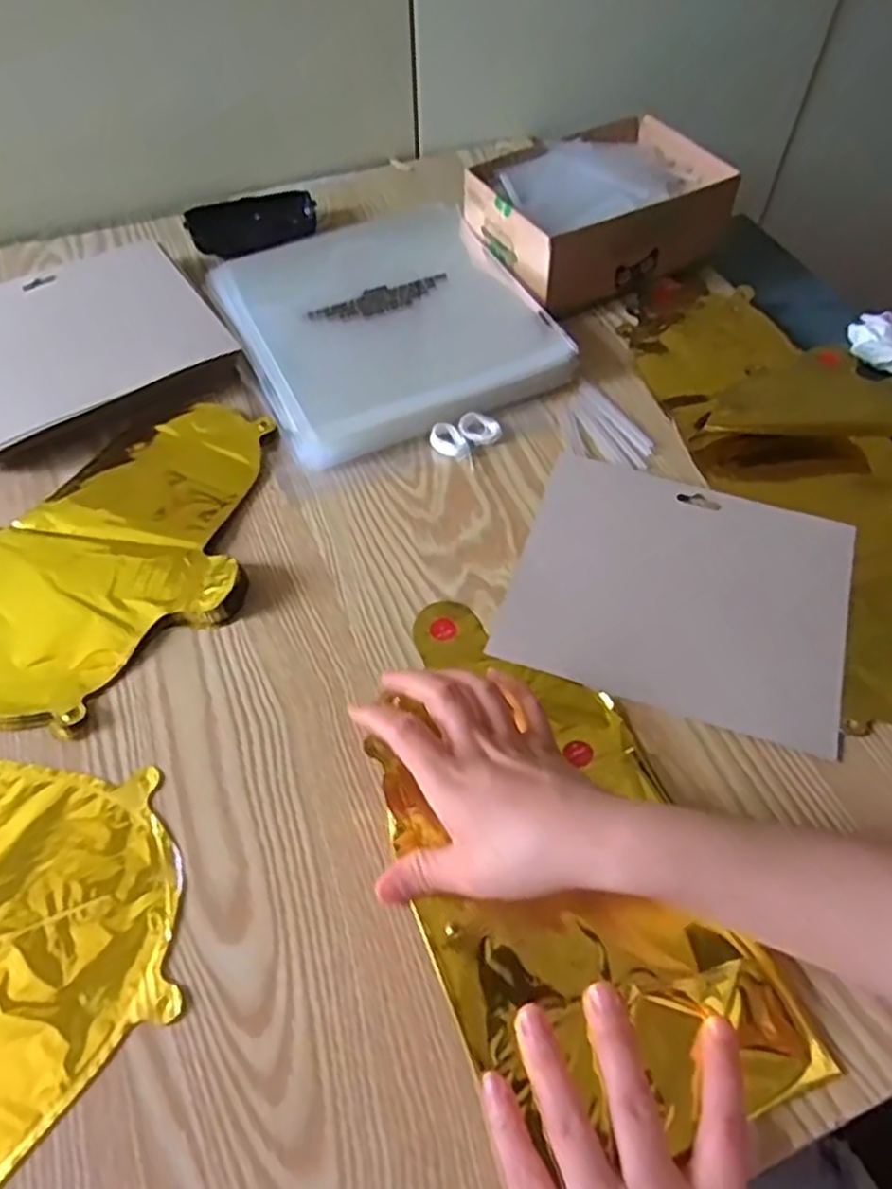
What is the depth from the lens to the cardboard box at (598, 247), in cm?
61.2
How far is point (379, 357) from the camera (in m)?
0.558
